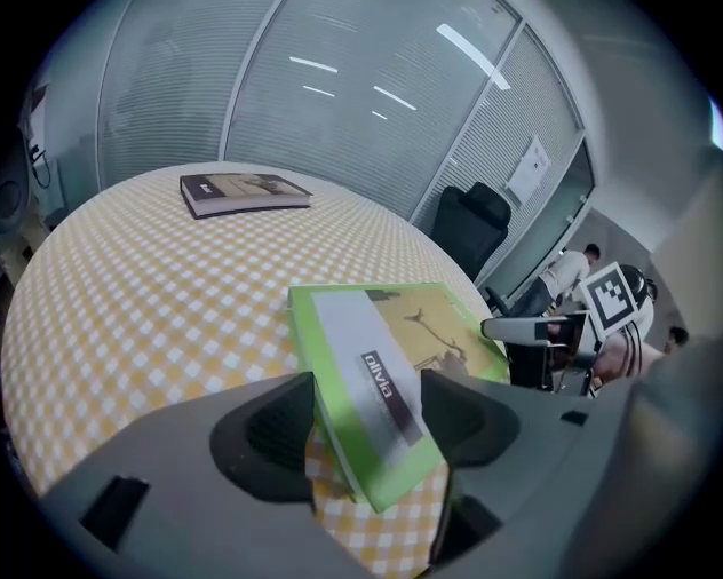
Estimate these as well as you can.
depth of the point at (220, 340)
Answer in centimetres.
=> The camera is 10.8 centimetres from the point at (220, 340).
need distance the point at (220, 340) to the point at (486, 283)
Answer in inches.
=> roughly 108.2 inches
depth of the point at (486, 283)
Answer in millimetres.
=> The camera is 2116 millimetres from the point at (486, 283).
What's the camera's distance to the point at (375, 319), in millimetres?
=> That's 126 millimetres.
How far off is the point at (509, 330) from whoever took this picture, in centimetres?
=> It's 15.9 centimetres away.
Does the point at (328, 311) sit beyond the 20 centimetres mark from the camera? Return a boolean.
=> False
